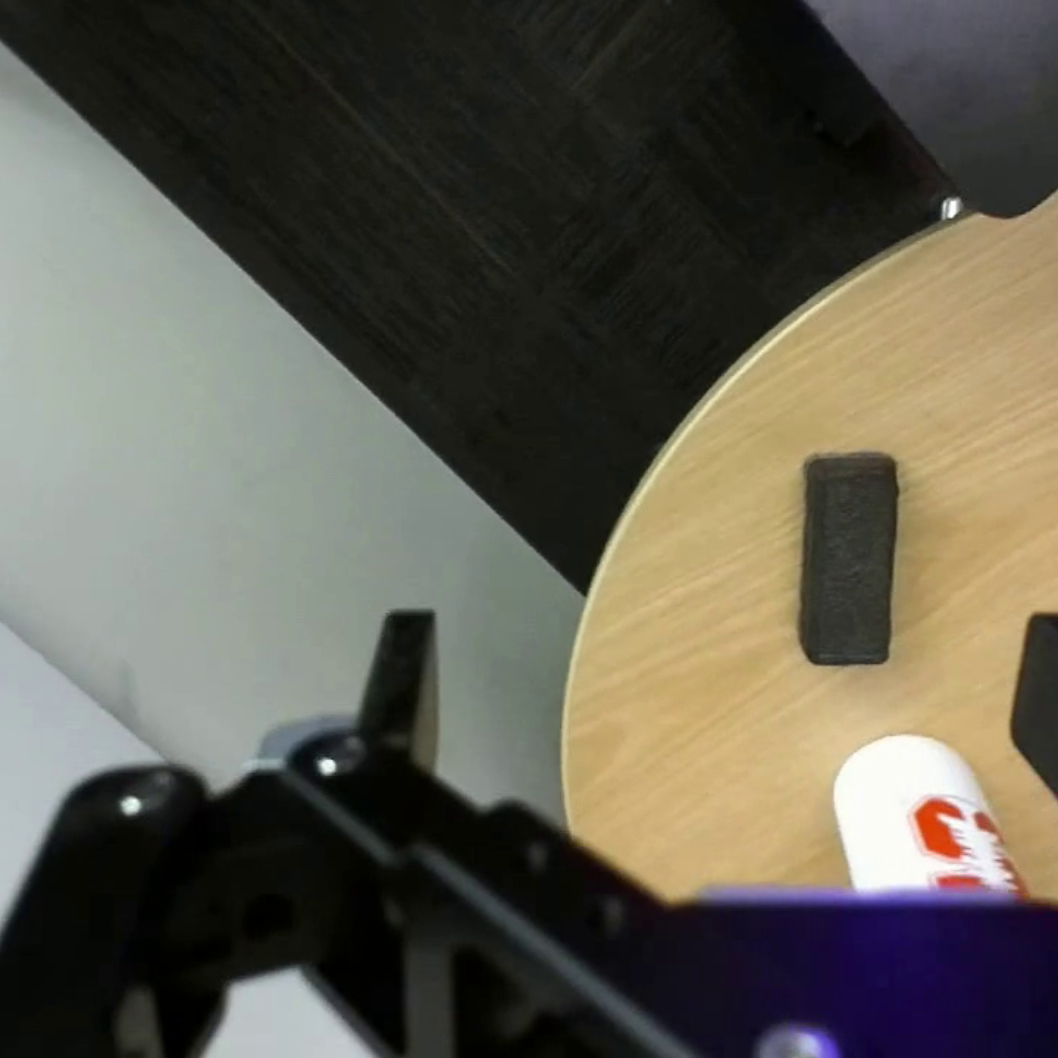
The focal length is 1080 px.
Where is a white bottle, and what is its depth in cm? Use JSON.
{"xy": [920, 835], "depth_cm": 59.1}
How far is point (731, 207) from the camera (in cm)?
128.2
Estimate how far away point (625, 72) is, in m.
1.245
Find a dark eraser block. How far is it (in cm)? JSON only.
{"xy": [848, 531], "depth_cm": 62.0}
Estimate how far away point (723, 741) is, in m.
0.703
